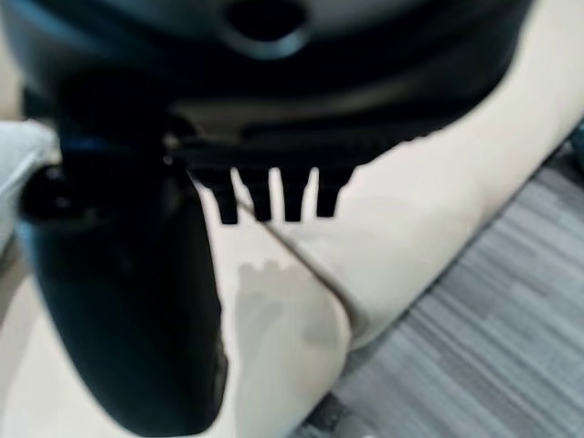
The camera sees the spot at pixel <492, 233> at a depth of 67.2 cm.
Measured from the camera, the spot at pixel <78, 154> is 6.2 cm away.
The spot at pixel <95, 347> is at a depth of 7.3 cm.
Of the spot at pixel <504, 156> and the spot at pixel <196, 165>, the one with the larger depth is the spot at pixel <504, 156>.
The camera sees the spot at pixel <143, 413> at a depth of 8.6 cm.
